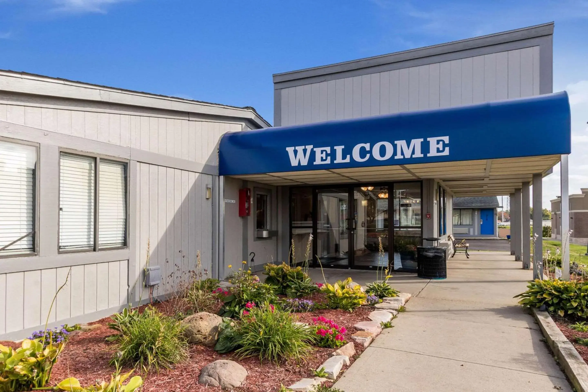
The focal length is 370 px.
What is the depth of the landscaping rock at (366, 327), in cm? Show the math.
Endpoints: (354, 324), (379, 334)
True span ≈ 35.9 cm
Span in the image = √((379 - 354)² + (334 - 324)²) = 27 px
Distance = focal length × true span / span in the image = 370 × 35.9 / 27 = 492.0 cm
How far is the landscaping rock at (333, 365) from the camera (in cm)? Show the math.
Endpoints: (348, 356), (328, 377)
True span ≈ 29.5 cm
Span in the image = √((348 - 328)² + (377 - 356)²) = 29 px
Distance = focal length × true span / span in the image = 370 × 29.5 / 29 = 376.4 cm
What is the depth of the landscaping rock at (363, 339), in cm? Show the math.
Endpoints: (352, 334), (368, 346)
True span ≈ 25.0 cm
Span in the image = √((368 - 352)² + (346 - 334)²) = 20 px
Distance = focal length × true span / span in the image = 370 × 25.0 / 20 = 462.5 cm
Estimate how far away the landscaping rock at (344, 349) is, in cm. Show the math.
Endpoints: (332, 355), (353, 342)
True span ≈ 27.2 cm
Span in the image = √((353 - 332)² + (355 - 342)²) = 25 px
Distance = focal length × true span / span in the image = 370 × 27.2 / 25 = 402.6 cm
